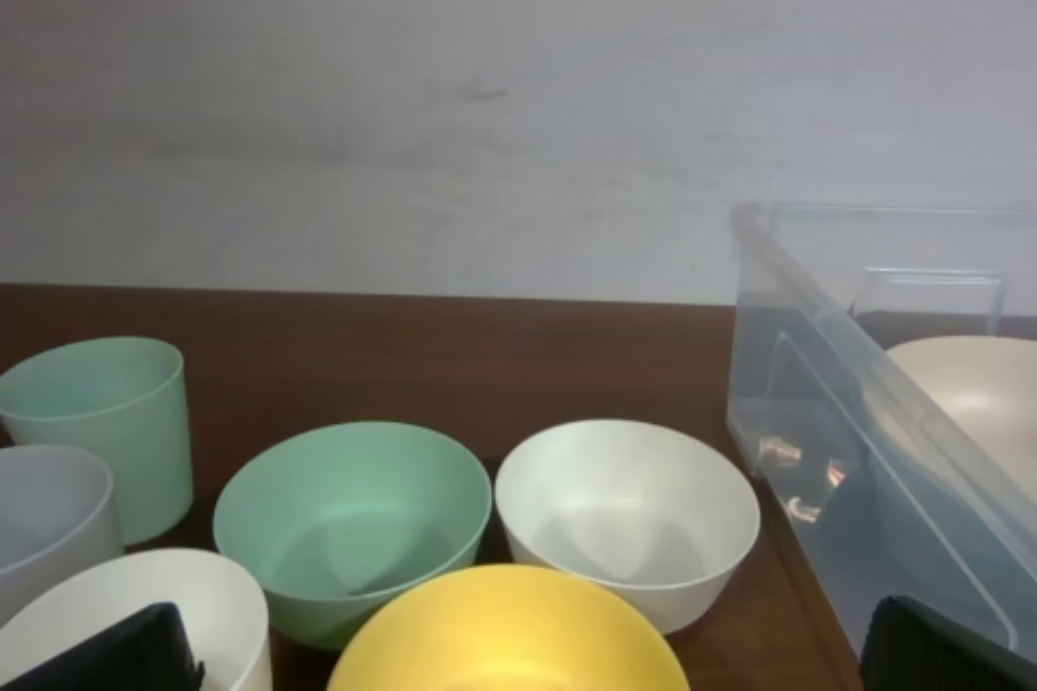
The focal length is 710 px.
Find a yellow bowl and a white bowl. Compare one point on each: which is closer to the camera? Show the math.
Yellow bowl: pixel (507, 679), depth ≈ 28.3 cm
White bowl: pixel (628, 507), depth ≈ 37.8 cm
Depths: 28.3 < 37.8
Closer: yellow bowl
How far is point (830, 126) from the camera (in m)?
0.553
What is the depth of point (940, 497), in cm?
21.6
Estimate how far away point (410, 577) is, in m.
0.331
